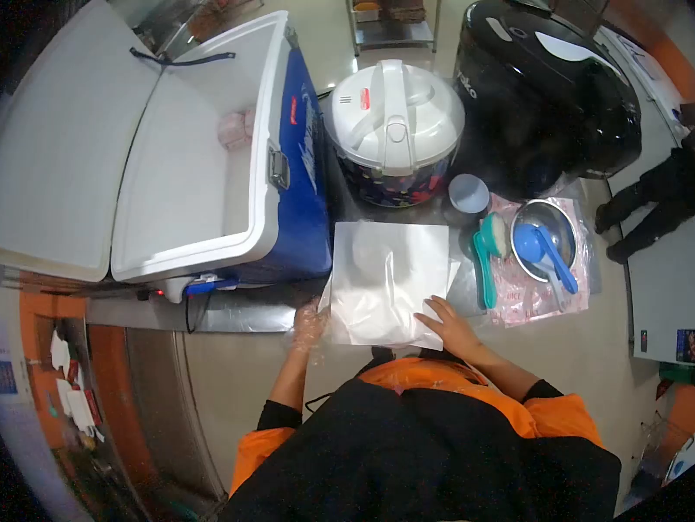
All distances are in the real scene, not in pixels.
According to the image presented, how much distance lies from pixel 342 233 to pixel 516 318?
0.435 m

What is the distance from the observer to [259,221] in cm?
25.8

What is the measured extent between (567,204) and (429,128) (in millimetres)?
469

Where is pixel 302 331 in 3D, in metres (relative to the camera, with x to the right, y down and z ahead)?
(-0.090, 0.137, 0.501)

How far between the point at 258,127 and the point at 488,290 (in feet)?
1.718

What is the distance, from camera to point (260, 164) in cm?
27.0

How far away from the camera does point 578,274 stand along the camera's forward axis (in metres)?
0.475

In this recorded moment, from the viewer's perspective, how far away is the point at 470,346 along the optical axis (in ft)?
1.430

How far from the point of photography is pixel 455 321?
47.9 cm

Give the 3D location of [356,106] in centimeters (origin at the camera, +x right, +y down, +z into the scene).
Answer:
(1.1, -25.9, 39.4)

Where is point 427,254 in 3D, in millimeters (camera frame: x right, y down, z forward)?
(167, -13, 538)

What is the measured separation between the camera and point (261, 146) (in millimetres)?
273

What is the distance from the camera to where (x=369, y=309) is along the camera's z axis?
55.6cm

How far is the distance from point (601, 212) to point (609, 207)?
0.080m

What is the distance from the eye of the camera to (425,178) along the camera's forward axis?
456 millimetres

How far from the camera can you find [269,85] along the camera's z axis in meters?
0.292

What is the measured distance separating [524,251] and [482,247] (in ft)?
0.332
